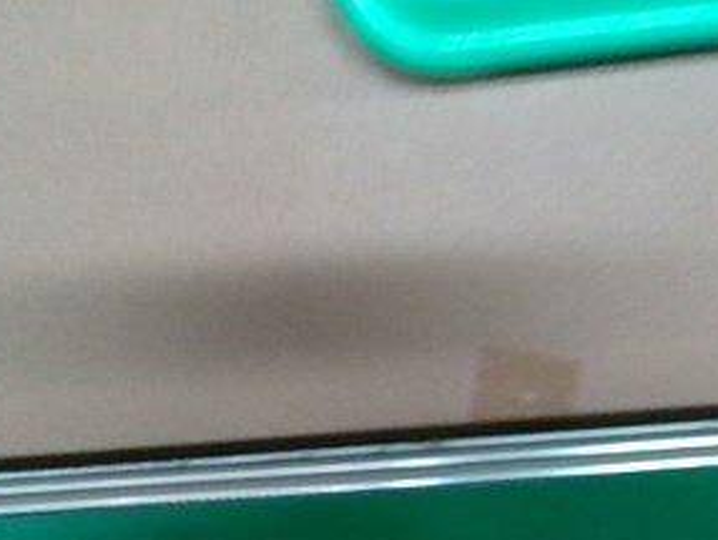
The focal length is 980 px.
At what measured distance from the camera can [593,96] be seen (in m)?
0.267

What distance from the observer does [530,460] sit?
0.218m

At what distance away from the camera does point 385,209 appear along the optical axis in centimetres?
27.7

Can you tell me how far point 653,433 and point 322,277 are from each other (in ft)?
0.340

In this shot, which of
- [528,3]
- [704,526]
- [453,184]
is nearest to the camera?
[704,526]

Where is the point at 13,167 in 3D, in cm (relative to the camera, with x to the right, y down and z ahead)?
(-9.9, -3.0, 28.5)

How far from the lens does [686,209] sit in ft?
0.881

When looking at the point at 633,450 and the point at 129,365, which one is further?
the point at 129,365

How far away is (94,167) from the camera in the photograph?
283 millimetres

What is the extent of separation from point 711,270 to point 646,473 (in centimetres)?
8.5

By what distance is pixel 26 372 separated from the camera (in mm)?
293

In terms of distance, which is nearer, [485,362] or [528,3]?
[528,3]

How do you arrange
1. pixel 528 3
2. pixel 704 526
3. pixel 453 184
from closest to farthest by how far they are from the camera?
pixel 704 526, pixel 528 3, pixel 453 184

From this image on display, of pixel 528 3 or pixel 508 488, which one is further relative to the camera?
pixel 528 3

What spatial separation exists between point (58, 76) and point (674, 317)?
18.8cm

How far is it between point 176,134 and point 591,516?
0.154 m

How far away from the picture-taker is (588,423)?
0.279m

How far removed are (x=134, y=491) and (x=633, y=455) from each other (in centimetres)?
11.4

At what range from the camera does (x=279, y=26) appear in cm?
27.2

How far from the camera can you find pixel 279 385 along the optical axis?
0.939ft

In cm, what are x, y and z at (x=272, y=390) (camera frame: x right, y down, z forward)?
(-2.5, 3.5, 28.7)

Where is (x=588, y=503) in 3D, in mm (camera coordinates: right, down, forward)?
(51, 51, 210)

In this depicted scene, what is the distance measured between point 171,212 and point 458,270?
8.4 centimetres
